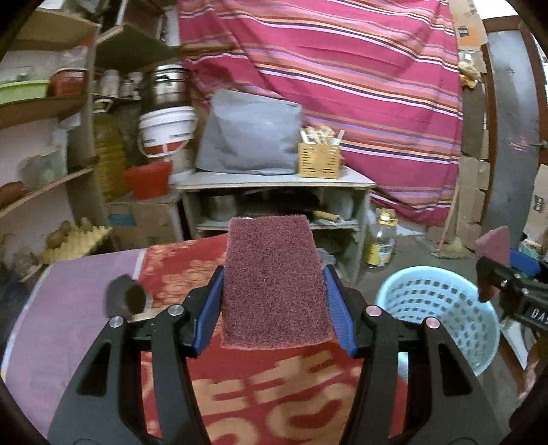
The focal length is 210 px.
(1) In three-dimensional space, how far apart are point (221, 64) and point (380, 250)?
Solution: Around 132.1 cm
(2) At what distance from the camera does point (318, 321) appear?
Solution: Around 9.6 cm
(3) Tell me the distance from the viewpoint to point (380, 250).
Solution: Around 103.5 cm
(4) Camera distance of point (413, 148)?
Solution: Around 103.1 cm
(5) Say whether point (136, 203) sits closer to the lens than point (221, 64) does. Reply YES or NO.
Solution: YES
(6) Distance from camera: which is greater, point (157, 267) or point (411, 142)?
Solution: Point (411, 142)
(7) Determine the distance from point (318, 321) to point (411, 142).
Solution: Around 132.1 cm
